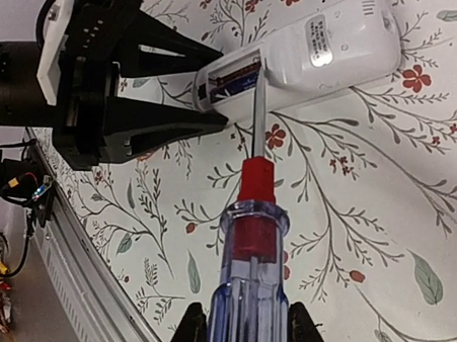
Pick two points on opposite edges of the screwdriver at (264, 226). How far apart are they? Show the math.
Physical size ≈ 2.2 cm
Edges: (222, 225), (288, 227)
Apparent size = √((288 − 222)² + (227 − 225)²) = 66 px
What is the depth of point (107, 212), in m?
0.326
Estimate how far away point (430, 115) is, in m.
0.143
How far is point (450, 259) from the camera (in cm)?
12.5
